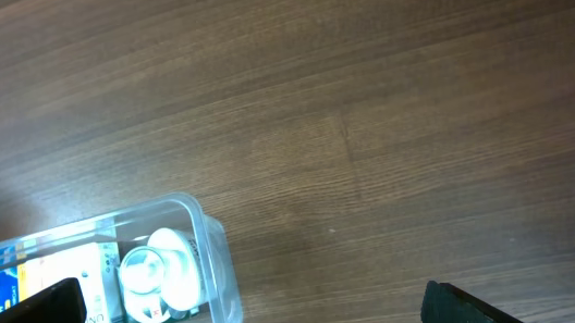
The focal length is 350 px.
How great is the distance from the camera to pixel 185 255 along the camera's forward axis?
0.245 metres

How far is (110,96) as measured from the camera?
397 millimetres

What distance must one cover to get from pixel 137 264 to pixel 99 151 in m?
0.224

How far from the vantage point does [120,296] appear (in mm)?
318

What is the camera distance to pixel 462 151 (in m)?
0.337

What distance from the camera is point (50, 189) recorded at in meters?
0.379

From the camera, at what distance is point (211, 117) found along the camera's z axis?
0.375m

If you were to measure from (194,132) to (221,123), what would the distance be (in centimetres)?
3.1

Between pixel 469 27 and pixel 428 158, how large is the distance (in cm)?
14.1

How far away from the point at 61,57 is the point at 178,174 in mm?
225

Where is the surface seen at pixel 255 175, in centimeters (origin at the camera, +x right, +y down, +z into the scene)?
(-3.3, 1.4, 35.4)

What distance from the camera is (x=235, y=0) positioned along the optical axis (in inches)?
15.96

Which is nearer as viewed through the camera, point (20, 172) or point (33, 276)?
point (33, 276)

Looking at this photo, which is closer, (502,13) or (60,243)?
(60,243)

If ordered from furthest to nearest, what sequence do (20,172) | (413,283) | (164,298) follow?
(20,172), (413,283), (164,298)

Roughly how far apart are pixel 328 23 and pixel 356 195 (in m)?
0.187

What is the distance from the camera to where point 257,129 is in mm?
365

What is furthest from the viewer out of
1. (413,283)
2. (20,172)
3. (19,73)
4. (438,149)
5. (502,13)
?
(19,73)

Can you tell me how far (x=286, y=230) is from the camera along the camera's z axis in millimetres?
338

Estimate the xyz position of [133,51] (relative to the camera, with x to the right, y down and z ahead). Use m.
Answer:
(-0.182, -0.130, 0.407)

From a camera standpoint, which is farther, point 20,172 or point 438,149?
point 20,172

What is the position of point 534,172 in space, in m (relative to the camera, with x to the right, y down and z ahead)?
(0.217, 0.010, 0.325)

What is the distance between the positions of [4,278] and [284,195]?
0.290 metres
